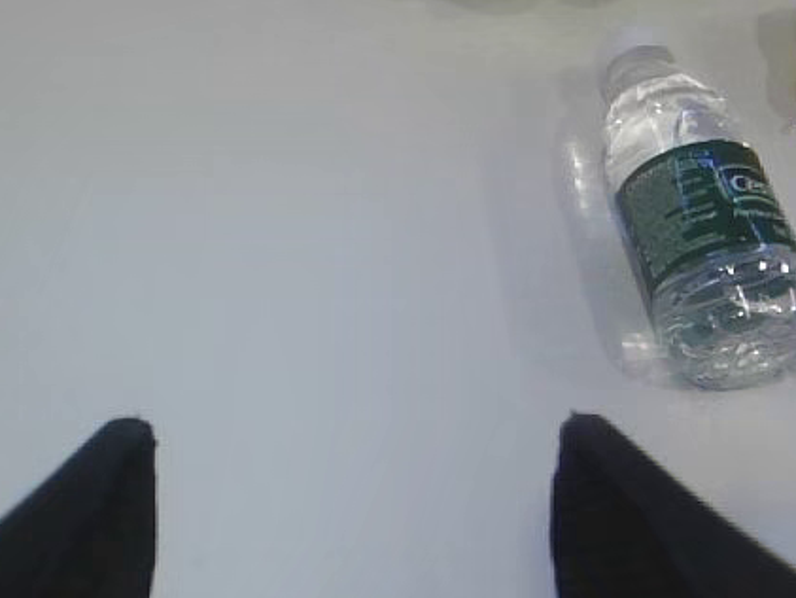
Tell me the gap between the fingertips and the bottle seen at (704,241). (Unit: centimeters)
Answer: 26.8 centimeters
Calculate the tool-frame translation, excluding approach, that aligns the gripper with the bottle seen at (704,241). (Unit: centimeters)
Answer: right by 13.4 centimeters, then down by 5.4 centimeters
